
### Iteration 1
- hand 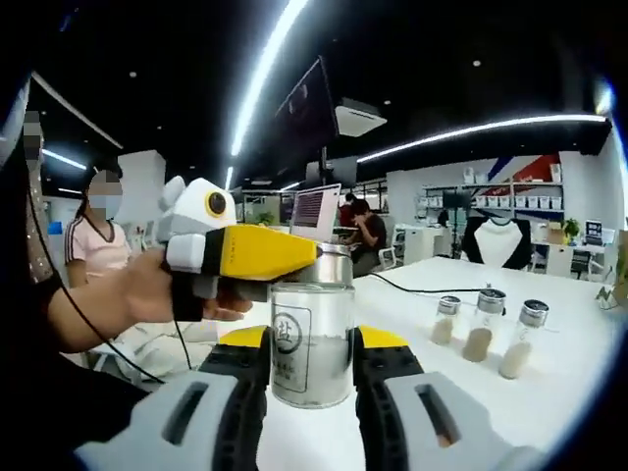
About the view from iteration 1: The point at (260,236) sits 0.09 metres from the camera.

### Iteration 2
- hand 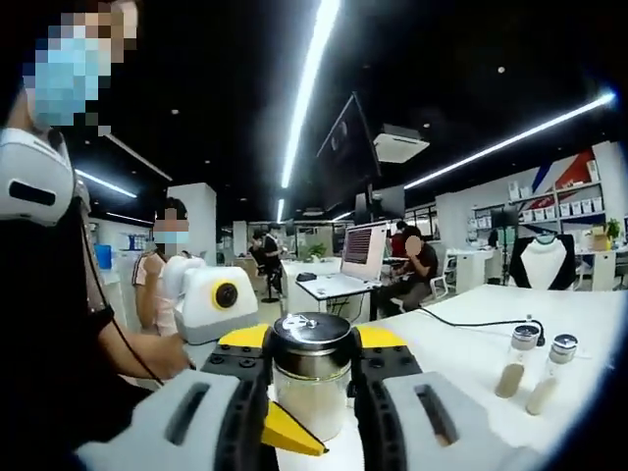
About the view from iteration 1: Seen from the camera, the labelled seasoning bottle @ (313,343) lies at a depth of 0.08 metres.

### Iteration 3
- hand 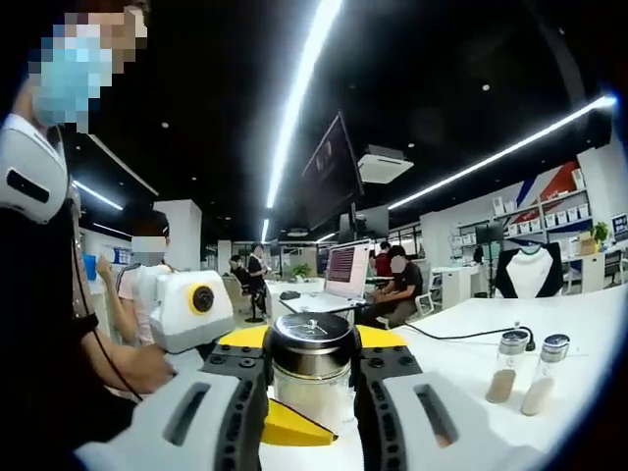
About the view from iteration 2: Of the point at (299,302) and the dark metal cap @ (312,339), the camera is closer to the dark metal cap @ (312,339).
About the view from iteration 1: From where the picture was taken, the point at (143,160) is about 3.28 metres away.
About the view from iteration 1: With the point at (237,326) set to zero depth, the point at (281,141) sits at 0.55 metres.
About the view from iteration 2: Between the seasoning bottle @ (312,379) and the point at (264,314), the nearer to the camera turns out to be the seasoning bottle @ (312,379).
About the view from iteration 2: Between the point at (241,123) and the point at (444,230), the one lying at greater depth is the point at (444,230).
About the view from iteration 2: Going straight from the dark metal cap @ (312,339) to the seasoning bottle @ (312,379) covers 0.02 metres.
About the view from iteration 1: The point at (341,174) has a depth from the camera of 1.96 metres.
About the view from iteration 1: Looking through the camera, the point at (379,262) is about 1.99 metres away.
